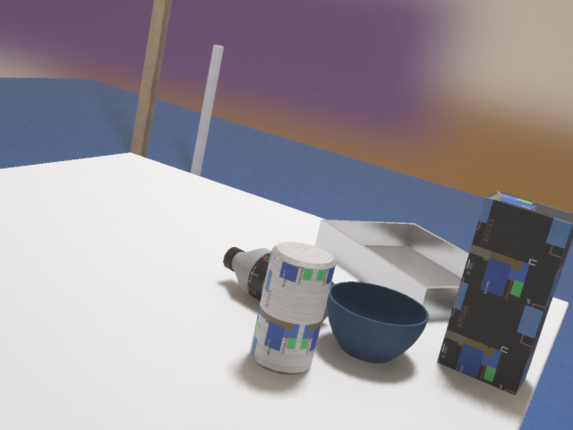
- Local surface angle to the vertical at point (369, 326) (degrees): 6
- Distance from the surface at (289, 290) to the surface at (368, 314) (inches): 7.6
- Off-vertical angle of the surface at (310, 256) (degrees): 90
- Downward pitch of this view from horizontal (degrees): 16
